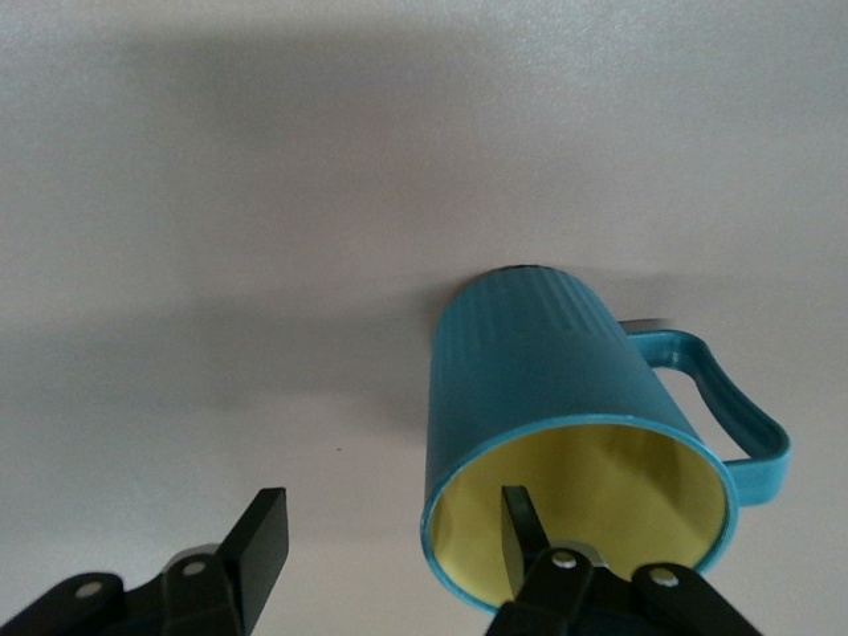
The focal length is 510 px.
Input: When listing objects in order starting from the image's right edge, does the mug come before or after the gripper?
a. after
b. before
Output: b.
Input: Is it untrue that the mug is not left of the handle?
a. no
b. yes
Output: b.
